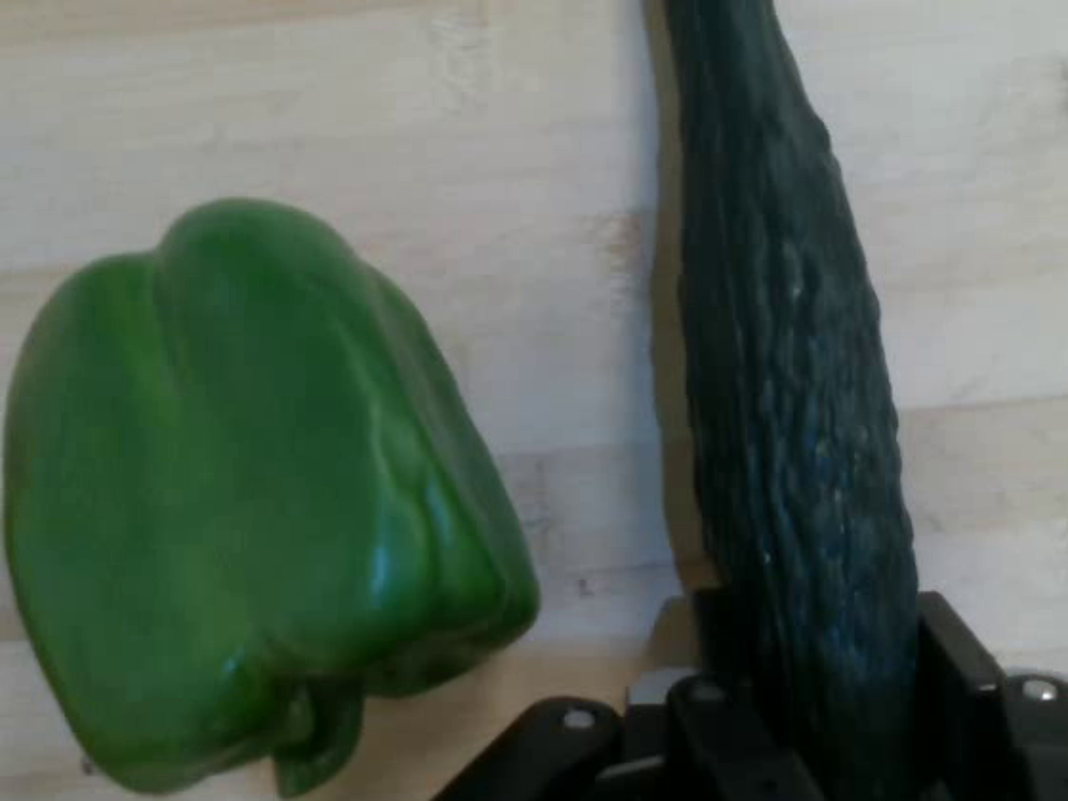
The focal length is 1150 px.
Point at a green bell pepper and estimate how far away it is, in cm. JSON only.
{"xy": [264, 533], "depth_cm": 15.7}
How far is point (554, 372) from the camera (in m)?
0.23
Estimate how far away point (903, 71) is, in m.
0.24
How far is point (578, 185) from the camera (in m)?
0.23
